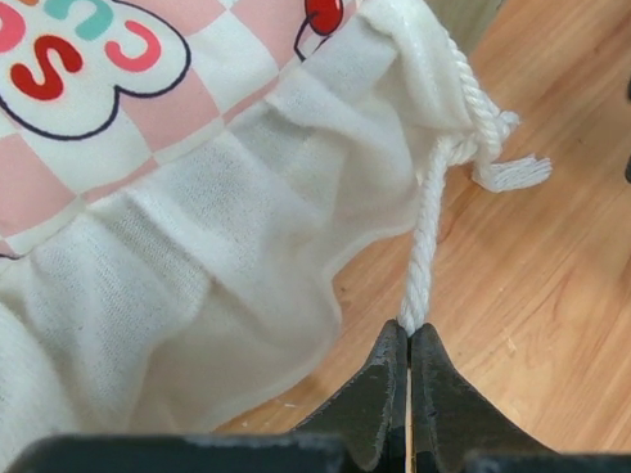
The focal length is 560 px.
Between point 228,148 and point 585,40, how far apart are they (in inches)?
10.39

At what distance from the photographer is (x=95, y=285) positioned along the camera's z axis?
0.11 metres

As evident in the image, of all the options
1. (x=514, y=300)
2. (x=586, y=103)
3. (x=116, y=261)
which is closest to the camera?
(x=116, y=261)

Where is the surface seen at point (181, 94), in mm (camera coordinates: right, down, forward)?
(-25, -27, 114)

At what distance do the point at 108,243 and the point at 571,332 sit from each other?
226 millimetres

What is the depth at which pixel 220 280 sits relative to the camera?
0.406 feet

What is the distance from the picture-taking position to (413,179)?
0.16 m

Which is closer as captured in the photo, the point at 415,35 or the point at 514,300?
the point at 415,35

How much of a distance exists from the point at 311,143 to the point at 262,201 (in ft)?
0.06

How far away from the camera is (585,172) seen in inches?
11.02

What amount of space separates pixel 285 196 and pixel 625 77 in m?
0.26

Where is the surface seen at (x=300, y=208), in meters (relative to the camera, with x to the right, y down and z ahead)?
(-0.003, -0.006, 0.136)

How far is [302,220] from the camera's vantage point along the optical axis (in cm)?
13.9

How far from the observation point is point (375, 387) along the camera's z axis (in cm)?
9.5

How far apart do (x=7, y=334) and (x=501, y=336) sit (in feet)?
0.69

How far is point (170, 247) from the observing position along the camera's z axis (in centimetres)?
11.7

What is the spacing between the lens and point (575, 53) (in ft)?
0.97

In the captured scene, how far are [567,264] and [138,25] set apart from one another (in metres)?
0.23

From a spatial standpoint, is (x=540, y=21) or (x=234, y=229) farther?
(x=540, y=21)

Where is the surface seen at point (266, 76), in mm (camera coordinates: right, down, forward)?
(-10, -34, 123)

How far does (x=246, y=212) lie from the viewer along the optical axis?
0.411 feet

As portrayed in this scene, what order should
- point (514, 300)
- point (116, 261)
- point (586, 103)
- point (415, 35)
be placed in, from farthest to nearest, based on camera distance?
point (586, 103), point (514, 300), point (415, 35), point (116, 261)

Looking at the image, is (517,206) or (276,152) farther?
(517,206)
